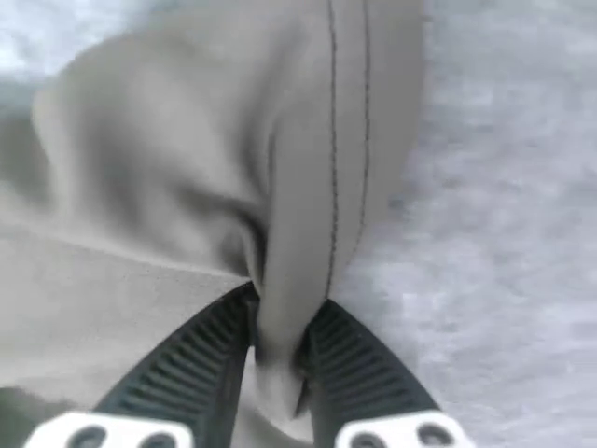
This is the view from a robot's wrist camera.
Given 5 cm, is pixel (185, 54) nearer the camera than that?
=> no
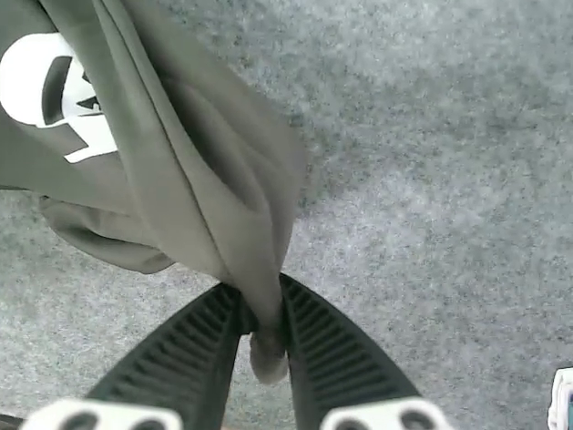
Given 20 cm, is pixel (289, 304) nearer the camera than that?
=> yes
